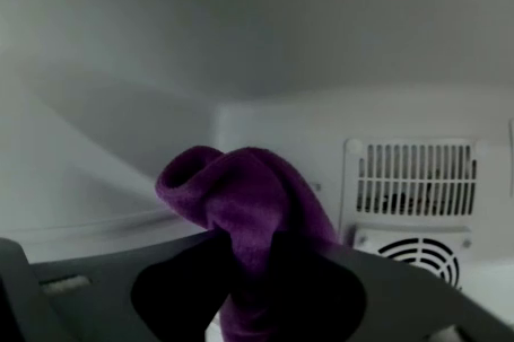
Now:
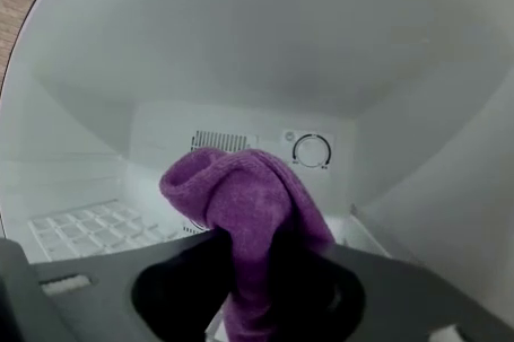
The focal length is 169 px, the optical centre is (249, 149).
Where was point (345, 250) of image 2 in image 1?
on the gripper
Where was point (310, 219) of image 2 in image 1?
on the gripper
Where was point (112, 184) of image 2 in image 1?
hidden
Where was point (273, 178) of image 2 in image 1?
moved
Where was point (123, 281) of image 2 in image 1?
on the gripper
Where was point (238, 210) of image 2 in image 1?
moved
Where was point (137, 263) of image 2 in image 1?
on the gripper
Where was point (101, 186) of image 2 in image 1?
hidden
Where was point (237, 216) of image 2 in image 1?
moved
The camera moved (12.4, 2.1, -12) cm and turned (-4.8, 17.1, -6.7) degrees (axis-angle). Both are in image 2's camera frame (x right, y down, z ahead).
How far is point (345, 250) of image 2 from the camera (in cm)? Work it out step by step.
In image 1: it moves with the camera, so can't triangulate
Estimated depth ≈ 6.5 cm
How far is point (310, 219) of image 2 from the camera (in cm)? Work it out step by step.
In image 1: it moves with the camera, so can't triangulate
Estimated depth ≈ 8.7 cm
